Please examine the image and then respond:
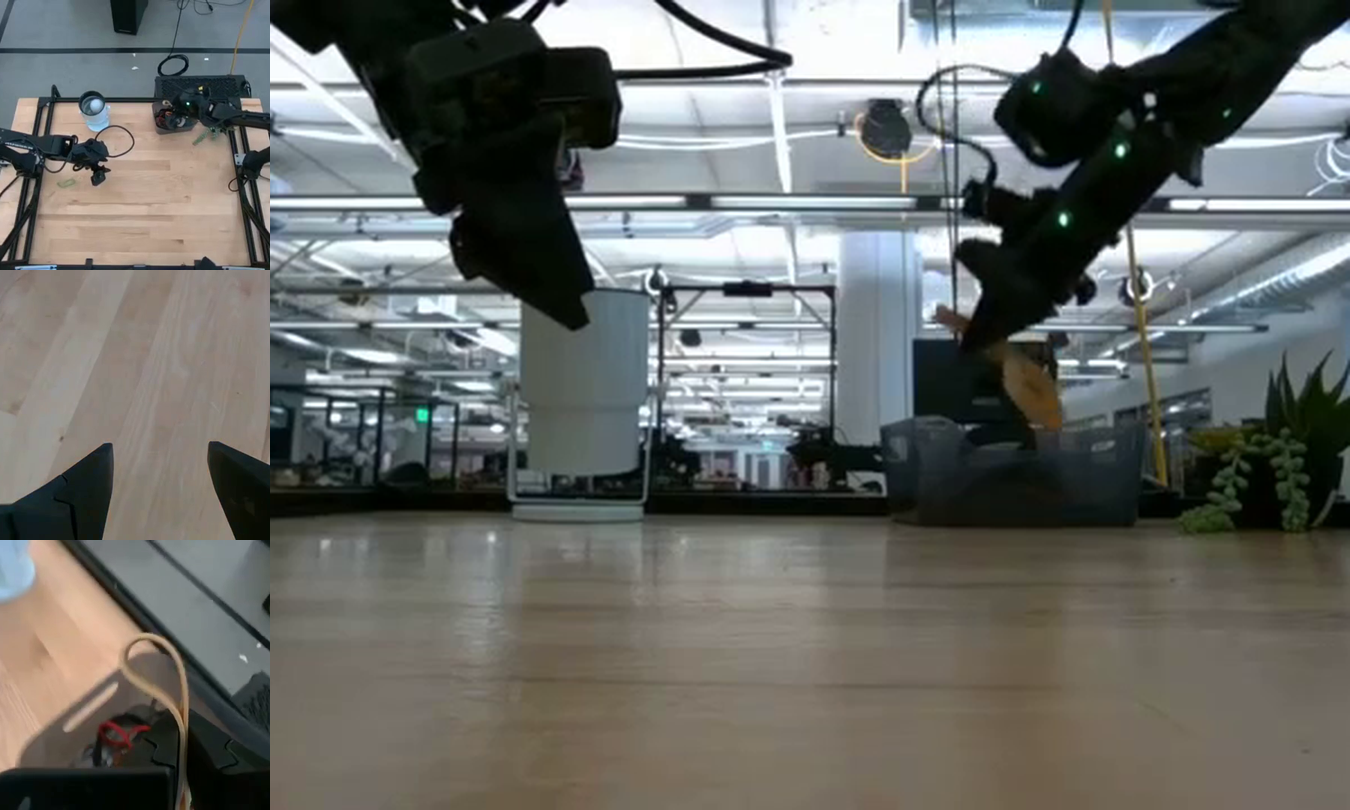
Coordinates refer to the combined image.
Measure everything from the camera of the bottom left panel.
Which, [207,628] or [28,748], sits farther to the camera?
[207,628]

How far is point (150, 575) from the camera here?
1689 millimetres

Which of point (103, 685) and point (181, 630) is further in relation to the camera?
point (181, 630)

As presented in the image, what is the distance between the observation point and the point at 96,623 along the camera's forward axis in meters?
0.318

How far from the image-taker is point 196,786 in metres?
0.078

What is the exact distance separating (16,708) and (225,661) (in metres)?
1.299

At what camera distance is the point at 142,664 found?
0.678 ft

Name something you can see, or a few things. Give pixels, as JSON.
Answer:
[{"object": "tan rubber band", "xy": [171, 702]}, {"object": "red band", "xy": [116, 732]}]

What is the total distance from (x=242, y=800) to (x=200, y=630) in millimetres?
1514

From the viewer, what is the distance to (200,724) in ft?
0.277

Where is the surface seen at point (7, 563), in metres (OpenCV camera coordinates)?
(-0.146, -0.128, 0.290)

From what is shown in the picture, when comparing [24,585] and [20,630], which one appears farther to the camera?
[24,585]

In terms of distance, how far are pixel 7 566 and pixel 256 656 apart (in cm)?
143.4

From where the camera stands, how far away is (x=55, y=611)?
0.321 m

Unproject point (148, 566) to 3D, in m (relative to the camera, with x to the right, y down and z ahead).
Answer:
(0.098, -0.779, 1.738)

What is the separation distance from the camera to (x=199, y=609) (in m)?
1.573

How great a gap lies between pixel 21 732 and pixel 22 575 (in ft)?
0.660

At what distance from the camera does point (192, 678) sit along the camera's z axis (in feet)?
0.648
